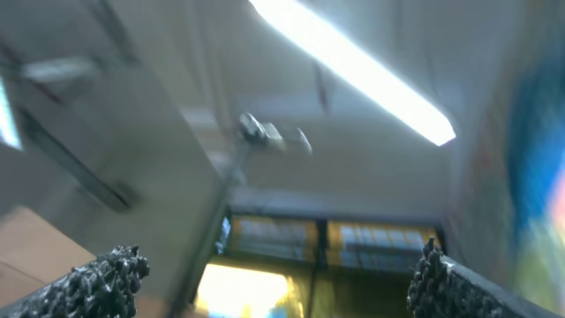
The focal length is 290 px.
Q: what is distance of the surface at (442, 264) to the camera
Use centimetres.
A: 8.1 centimetres.
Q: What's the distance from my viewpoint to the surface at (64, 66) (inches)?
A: 104.0 inches.
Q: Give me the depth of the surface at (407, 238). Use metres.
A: 3.115 metres.
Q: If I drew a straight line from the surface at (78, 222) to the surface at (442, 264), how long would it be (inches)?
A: 195.0 inches.
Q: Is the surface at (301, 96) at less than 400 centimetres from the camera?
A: Yes.
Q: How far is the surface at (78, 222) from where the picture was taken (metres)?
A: 4.003 metres.
